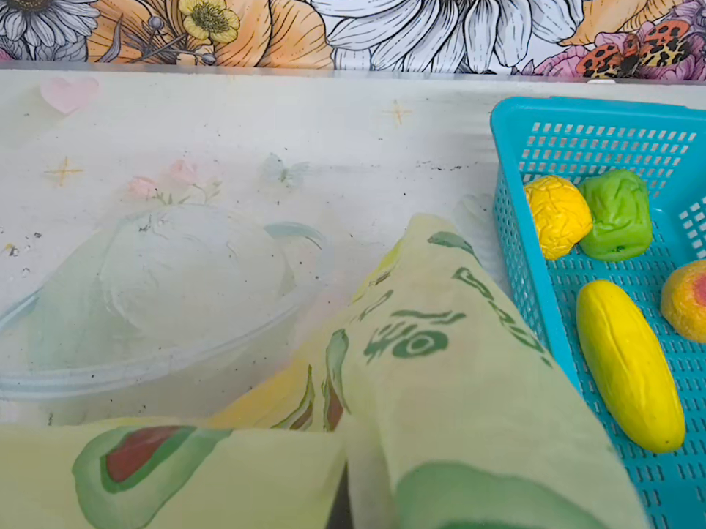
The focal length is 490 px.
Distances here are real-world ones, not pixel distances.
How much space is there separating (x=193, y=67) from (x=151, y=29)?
5.7 cm

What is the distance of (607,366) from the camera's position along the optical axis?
0.385m

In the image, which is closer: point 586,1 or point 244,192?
point 244,192

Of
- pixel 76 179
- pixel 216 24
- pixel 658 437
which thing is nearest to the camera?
pixel 658 437

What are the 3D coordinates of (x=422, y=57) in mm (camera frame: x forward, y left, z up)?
(574, -85, 238)

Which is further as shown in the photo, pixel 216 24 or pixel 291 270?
pixel 216 24

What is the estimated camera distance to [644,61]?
0.612 meters

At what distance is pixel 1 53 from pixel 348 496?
62.7cm

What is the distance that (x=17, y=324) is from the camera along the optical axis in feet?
1.272

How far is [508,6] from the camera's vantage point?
522 mm

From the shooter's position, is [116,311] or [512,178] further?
[116,311]

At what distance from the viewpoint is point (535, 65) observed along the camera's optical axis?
60.0 cm

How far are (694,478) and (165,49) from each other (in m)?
0.621

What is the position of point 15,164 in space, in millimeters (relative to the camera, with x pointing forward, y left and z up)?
(447, 300, 85)

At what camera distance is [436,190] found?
48.9cm

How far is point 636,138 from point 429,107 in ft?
0.703

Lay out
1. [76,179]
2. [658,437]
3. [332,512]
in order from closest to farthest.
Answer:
[332,512]
[658,437]
[76,179]

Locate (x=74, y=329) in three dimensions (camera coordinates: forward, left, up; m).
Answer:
(0.391, 0.208, -0.043)

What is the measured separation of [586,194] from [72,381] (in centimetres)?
44.2

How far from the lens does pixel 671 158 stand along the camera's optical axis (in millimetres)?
461

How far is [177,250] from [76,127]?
166 mm

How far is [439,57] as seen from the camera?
22.68 inches

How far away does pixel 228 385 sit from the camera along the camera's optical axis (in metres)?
0.385
